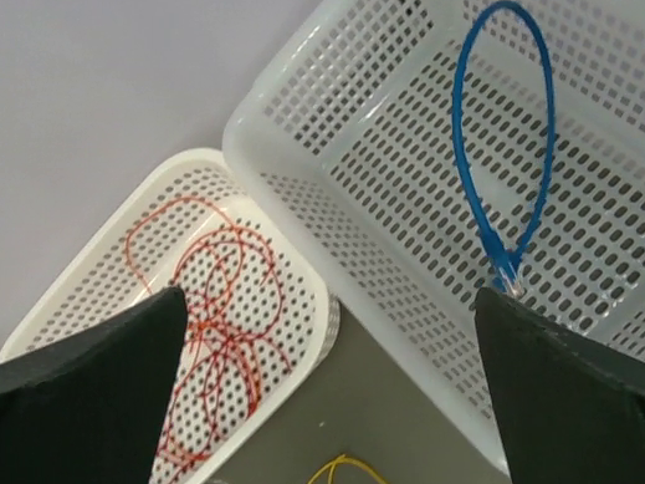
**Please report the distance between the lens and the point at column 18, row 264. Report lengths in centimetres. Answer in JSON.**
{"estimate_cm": 44.9}

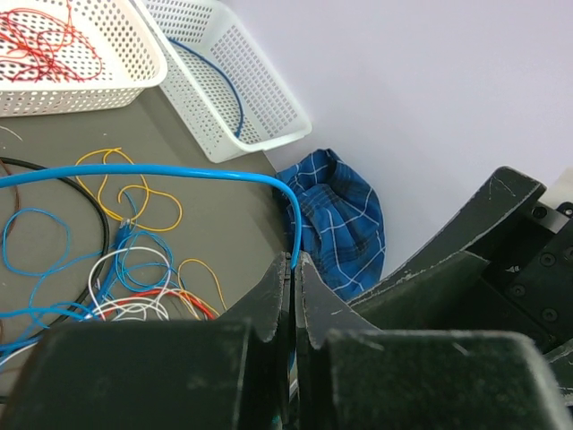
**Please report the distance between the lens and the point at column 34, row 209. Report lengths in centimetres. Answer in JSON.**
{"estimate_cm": 41.1}

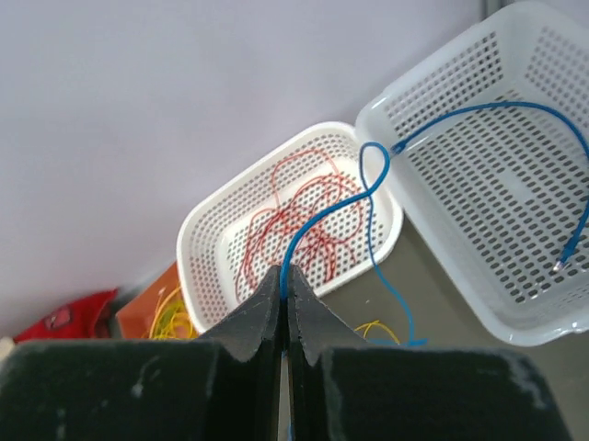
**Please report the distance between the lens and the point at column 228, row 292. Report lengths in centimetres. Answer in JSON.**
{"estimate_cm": 62.2}

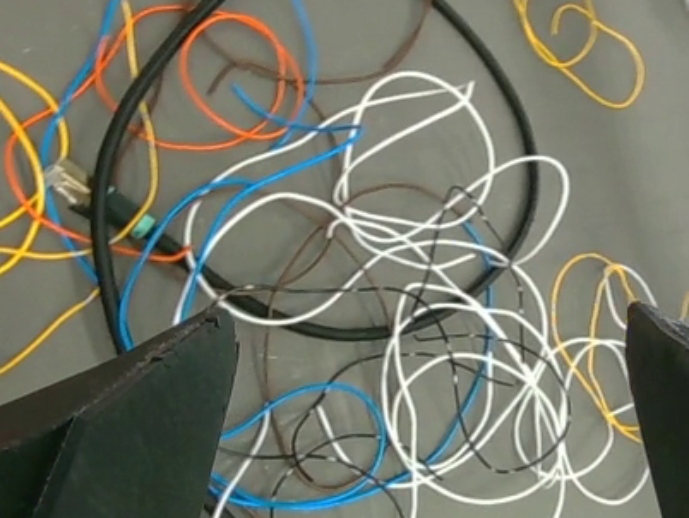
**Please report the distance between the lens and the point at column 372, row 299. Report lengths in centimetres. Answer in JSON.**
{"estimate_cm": 34.4}

